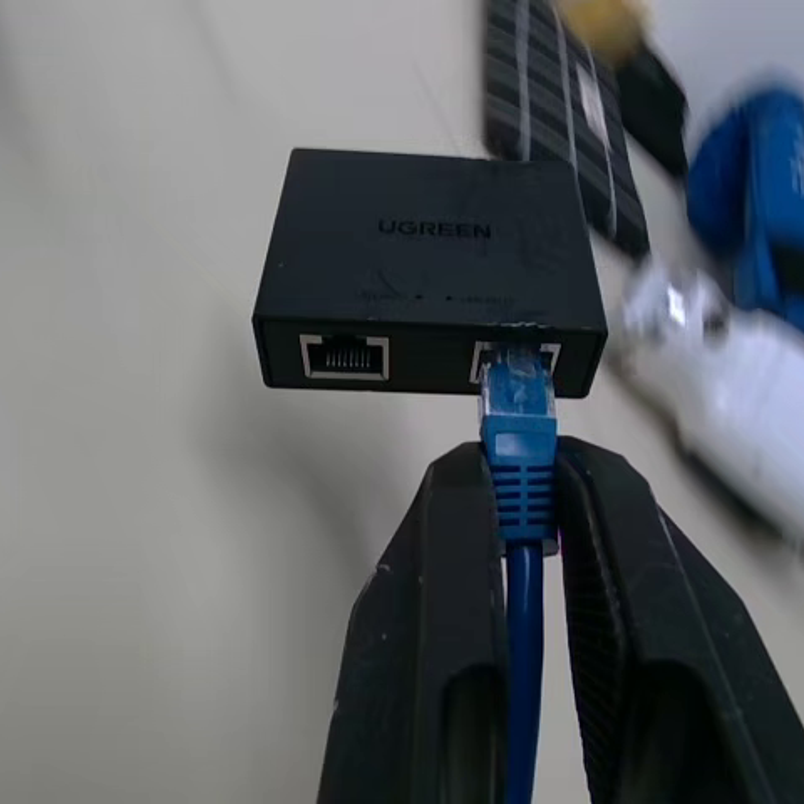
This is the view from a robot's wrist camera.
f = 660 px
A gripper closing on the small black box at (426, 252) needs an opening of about 2.2 inches.
